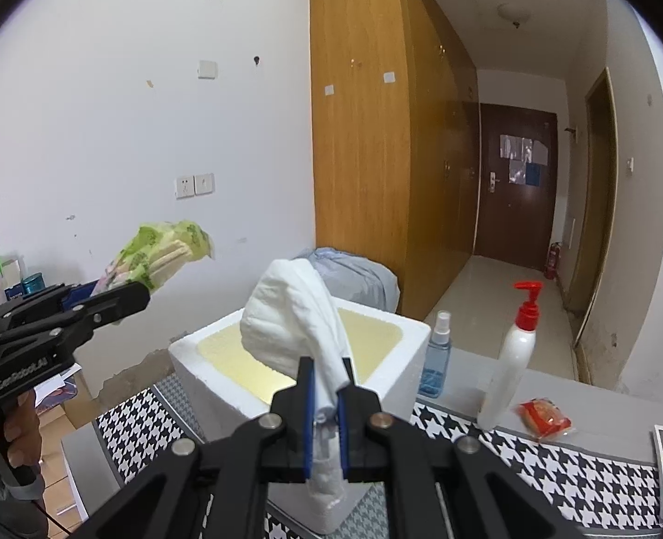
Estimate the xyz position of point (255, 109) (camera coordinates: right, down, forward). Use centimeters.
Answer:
(-35.6, -77.5, 117.3)

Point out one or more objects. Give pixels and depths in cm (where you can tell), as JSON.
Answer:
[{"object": "white cloth", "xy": [293, 319], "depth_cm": 13.6}, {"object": "blue spray bottle", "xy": [437, 361], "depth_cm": 35.2}, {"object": "red packet", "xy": [544, 416], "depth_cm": 26.4}, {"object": "houndstooth table cover", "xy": [555, 468]}, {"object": "bag", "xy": [156, 259], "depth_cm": 14.9}, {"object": "white pump bottle", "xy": [512, 361], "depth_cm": 25.6}]

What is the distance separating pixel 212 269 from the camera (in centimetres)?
119.0

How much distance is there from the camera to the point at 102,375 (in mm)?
797

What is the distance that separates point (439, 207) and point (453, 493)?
6.314ft

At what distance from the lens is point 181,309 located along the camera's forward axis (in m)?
1.09

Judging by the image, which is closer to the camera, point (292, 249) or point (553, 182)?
point (292, 249)

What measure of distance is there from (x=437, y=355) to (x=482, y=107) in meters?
3.77

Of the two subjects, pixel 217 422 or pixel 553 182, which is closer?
pixel 217 422

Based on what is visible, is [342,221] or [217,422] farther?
[342,221]

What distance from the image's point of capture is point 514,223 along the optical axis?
3048 millimetres

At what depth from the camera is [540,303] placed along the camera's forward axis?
2167mm

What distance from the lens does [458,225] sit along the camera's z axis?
2.44 m

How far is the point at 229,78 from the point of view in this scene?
1.01 metres

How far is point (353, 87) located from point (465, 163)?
1.63 metres

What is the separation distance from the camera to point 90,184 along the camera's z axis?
0.68 meters

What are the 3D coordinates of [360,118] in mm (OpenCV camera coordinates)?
(152, -785, 1317)

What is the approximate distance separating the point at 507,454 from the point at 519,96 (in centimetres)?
392.0
